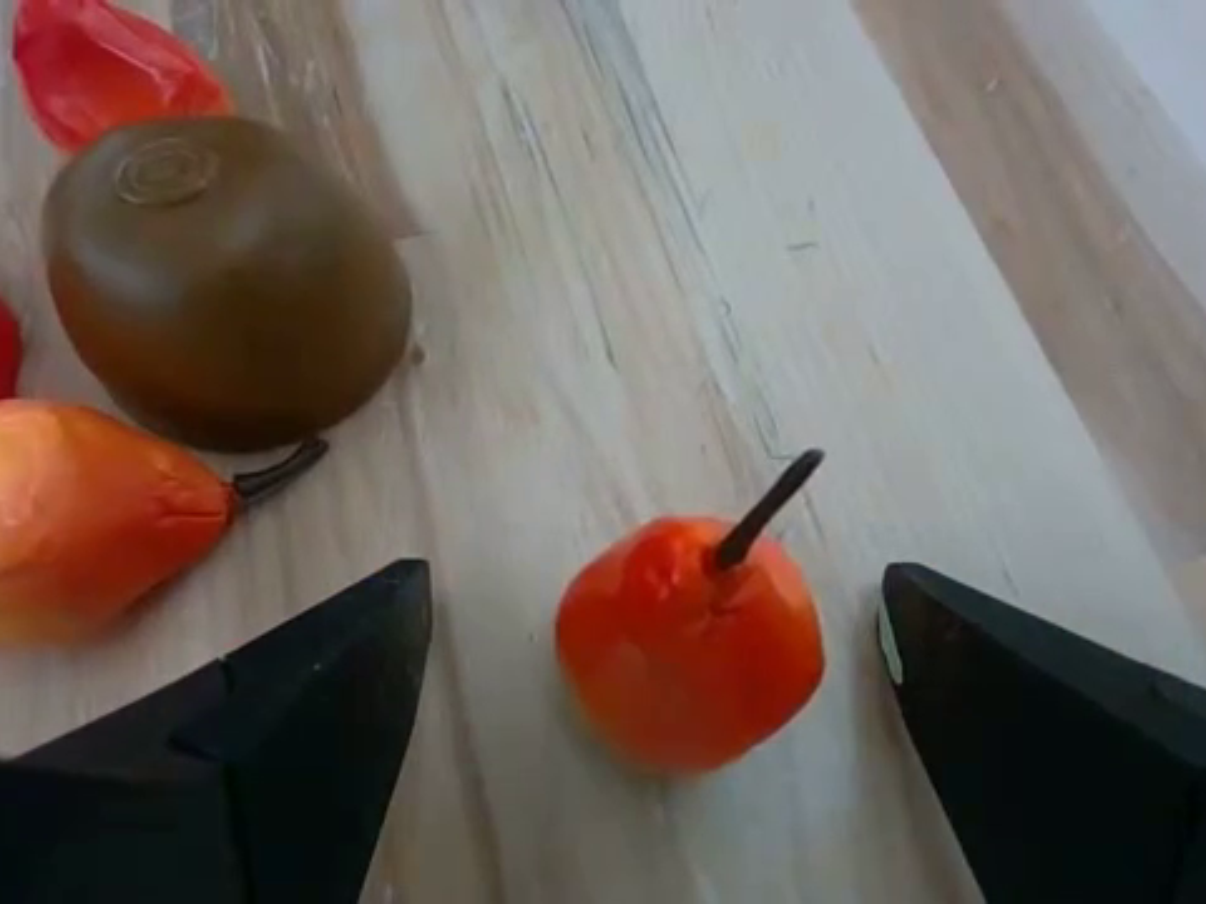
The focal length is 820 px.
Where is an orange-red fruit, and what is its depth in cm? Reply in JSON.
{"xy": [689, 639], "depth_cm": 8.3}
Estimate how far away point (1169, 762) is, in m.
0.06
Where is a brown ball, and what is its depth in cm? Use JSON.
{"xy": [232, 292], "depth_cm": 10.7}
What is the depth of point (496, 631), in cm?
11.3
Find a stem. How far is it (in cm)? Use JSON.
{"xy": [260, 485], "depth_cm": 12.1}
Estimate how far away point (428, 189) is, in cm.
14.4
